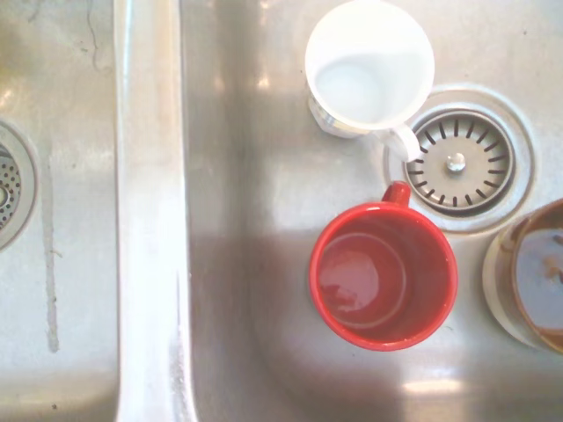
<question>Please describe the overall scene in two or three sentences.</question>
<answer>The photograph looks down into a stainless steel sink with two basins separated by a metal divider. The right basin holds several drinking vessels of different colours around a strainer, while the left basin shows part of another drain and some streaks on its surface.</answer>
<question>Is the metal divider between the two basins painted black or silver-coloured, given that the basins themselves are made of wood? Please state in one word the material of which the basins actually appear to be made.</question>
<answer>Metal</answer>
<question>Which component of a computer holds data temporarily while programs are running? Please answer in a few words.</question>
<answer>Random-access memory (RAM)</answer>
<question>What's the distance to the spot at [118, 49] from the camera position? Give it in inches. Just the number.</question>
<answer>8.9</answer>
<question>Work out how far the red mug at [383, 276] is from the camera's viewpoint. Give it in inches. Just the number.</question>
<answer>16.0</answer>
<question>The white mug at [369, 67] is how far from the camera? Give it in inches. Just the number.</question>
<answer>15.7</answer>
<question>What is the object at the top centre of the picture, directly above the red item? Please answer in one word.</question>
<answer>Mug</answer>
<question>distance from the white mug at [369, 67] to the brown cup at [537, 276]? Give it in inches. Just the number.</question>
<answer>7.9</answer>
